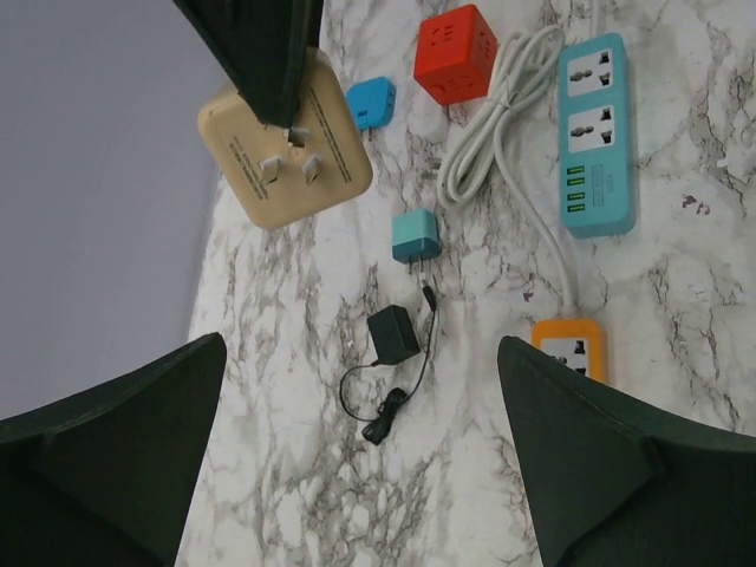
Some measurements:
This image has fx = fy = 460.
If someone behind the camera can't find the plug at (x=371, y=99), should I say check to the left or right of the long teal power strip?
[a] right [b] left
b
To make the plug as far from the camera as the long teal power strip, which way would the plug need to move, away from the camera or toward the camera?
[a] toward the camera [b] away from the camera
a
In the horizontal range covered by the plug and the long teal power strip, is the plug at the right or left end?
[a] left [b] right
a
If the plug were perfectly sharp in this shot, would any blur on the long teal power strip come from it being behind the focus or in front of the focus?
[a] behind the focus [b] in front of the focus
b
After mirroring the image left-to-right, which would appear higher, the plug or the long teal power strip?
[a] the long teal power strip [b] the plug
b
